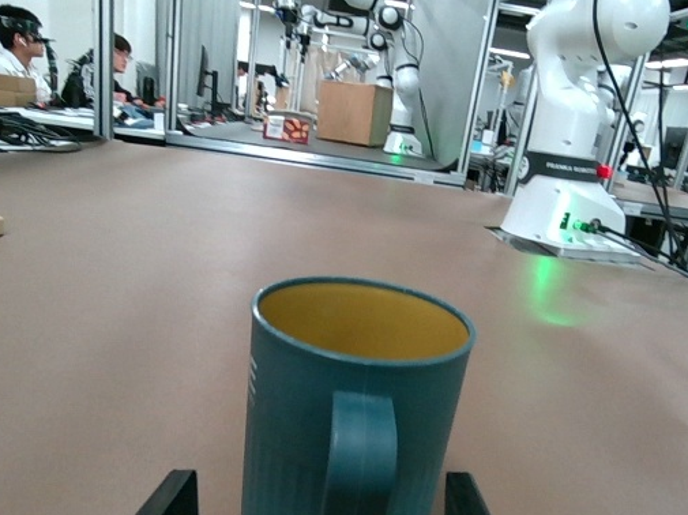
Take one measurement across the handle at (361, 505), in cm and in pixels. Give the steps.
True size: about 1.7 cm
Edges: (323, 500), (385, 508)
Size in pixels = sqrt((385 - 323)^2 + (508 - 500)^2) = 63 px
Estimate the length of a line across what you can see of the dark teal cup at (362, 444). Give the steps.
True size: about 7.1 cm
Edges: (245, 439), (444, 449)
Size in pixels = sqrt((444 - 245)^2 + (449 - 439)^2) = 199 px
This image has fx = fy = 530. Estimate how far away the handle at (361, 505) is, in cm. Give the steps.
Distance from the camera = focal length * true size / size in pixels = 530 * 1.7 / 63 = 14.3 cm
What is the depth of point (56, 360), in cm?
31.4
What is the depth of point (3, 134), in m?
1.175
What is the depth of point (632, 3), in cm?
70.4
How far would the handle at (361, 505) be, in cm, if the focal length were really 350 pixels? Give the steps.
Distance from the camera = focal length * true size / size in pixels = 350 * 1.7 / 63 = 9.4 cm
